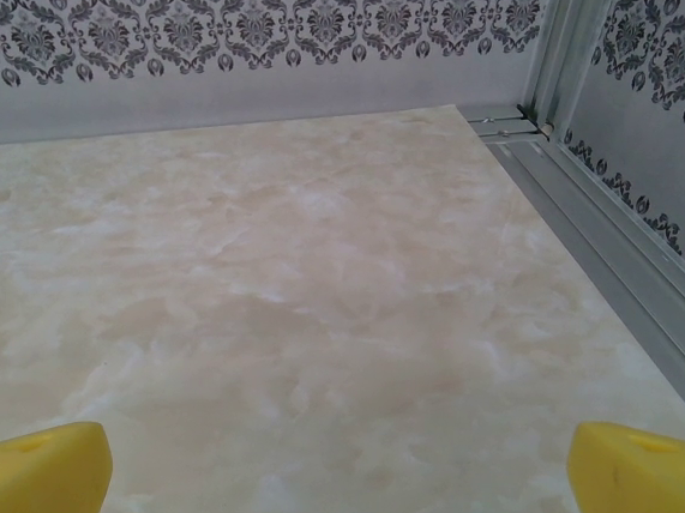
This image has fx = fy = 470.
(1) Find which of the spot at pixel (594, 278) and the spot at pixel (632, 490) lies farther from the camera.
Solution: the spot at pixel (594, 278)
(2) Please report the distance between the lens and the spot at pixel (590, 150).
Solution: 0.447 m
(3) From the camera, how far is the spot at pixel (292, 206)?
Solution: 0.345 m
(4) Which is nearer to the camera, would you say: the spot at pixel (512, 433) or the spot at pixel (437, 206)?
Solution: the spot at pixel (512, 433)
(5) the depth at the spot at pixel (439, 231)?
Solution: 0.328 m
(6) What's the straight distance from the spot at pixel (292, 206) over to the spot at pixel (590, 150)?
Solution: 0.297 m
